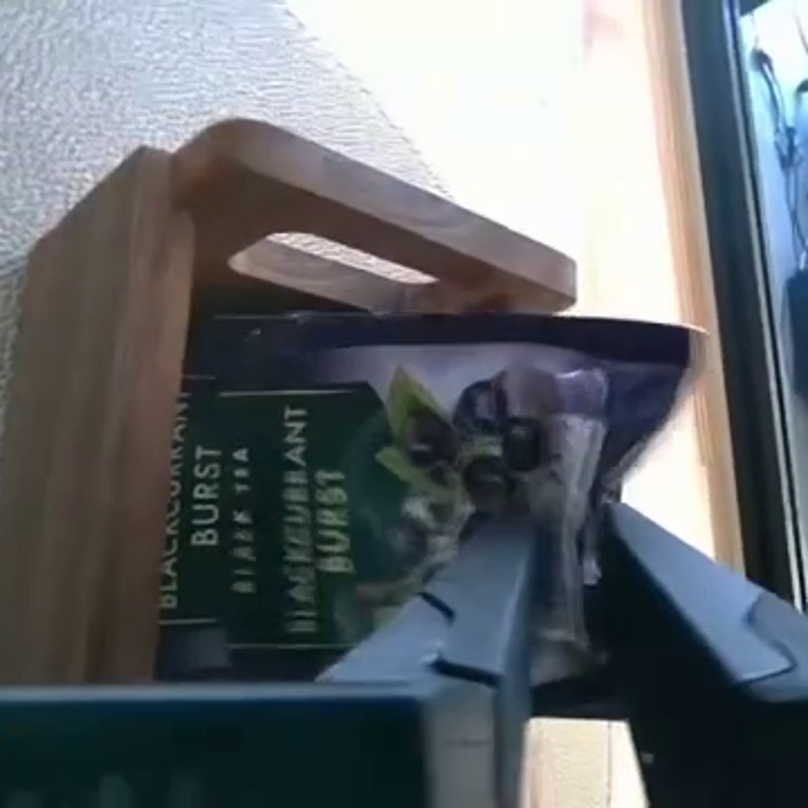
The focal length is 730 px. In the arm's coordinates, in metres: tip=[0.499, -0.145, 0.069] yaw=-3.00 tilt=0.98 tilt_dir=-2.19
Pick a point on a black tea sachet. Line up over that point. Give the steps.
Black tea sachet: at (337, 485)
Going straight down, the gripper lands at: (316, 555)
Offset right in the picture ≈ -0.026 m, ignoring height (the point only appears right of the landing spot because of the viewpoint)
Offset up in the picture ≈ 0.006 m
Picture right, in the arm's axes = (cos(yaw), sin(yaw)) = (cos(-3.00), sin(-3.00)) = (-0.990, -0.141)
Picture up, in the arm's axes = (-sin(yaw), cos(yaw)) = (0.141, -0.990)
Move = offset right × picture right + offset up × picture up = -0.026 × (-0.990, -0.141) + 0.006 × (0.141, -0.990) = (0.027, -0.002) m
Target = tip + move = (0.499, -0.145) + (0.027, -0.002) = (0.526, -0.147) m
Distance to move = √(0.027² + (-0.002)²) = 0.027 m
Lined up before moving (within 0.02 m)? 0.027 ≥ 0.02, so no
